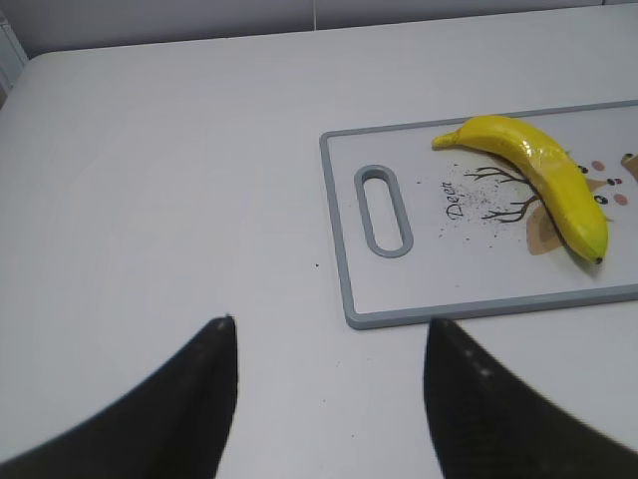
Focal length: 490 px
Q1. Hey, which is nearer the camera, the spot at pixel (485,121) or the spot at pixel (444,258)?
A1. spot at pixel (444,258)

Q2. how far is it the spot at pixel (287,461) to the plastic banana near (543,179)
[centimetres] Leave out the unit. If it isn't there, say "can't see it".
A2. 31.3

Q3. What distance separates the cutting board near (344,239) from the camera? [centimetres] Leave out the unit. If it isn't there, say "can't see it".
A3. 42.9

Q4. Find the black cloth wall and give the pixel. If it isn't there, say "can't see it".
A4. can't see it

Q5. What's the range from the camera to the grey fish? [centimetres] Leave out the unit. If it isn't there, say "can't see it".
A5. can't see it

